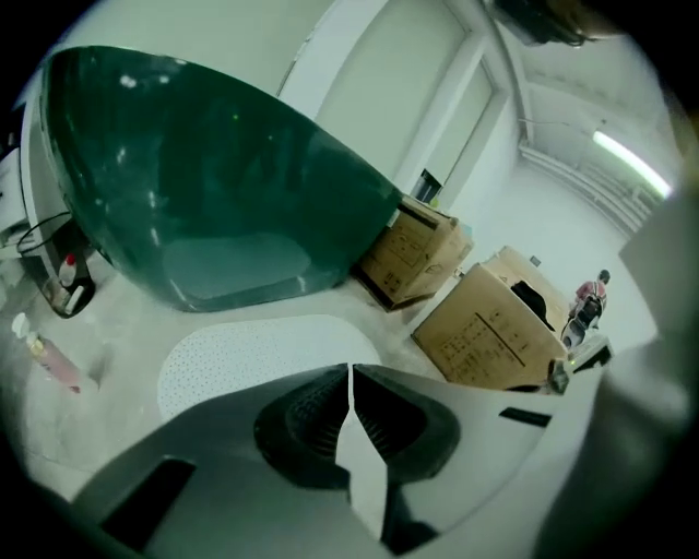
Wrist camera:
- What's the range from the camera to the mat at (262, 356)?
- Close to 43.3 cm.
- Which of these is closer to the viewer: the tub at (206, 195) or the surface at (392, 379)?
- That's the surface at (392, 379).
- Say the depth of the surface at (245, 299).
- I'd estimate 50.5 cm.
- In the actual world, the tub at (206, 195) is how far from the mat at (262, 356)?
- Best guess: 43.4 cm.
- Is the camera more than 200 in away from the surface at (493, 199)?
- No
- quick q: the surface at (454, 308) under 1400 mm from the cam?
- Yes
